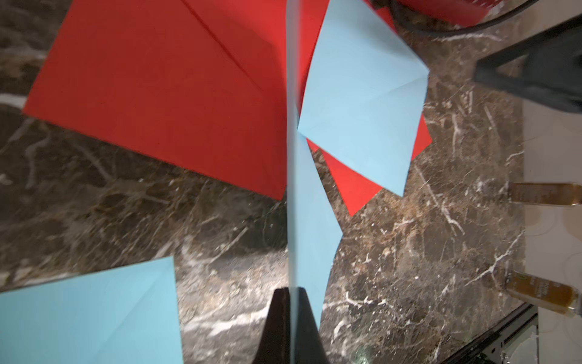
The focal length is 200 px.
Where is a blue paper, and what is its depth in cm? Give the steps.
Position in the image: (364, 96)
Opposite edges: (348, 166), (382, 19)
Apparent size = √((382 − 348)² + (166 − 19)²) = 151 px
Actual size ≈ 18.7 cm
Depth = focal length × actual size / apparent size = 200 × 18.7 / 151 = 24.8 cm
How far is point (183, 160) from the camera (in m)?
0.166
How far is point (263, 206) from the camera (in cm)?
19.5
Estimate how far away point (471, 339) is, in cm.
36.7
